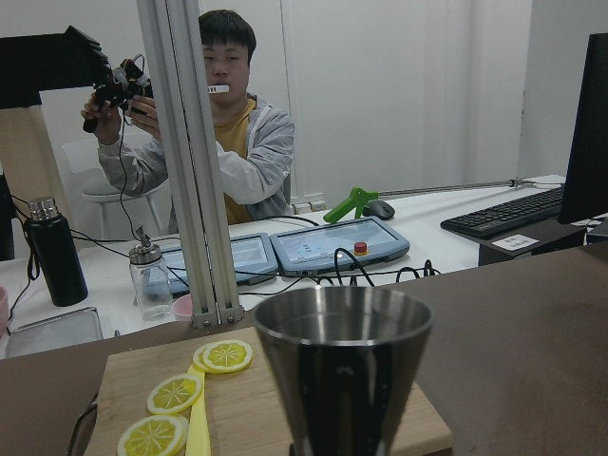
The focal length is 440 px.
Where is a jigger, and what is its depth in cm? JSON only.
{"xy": [343, 347], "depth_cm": 12.5}
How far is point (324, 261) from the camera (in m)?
0.950
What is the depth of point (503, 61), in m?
2.087
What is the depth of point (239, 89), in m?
1.329
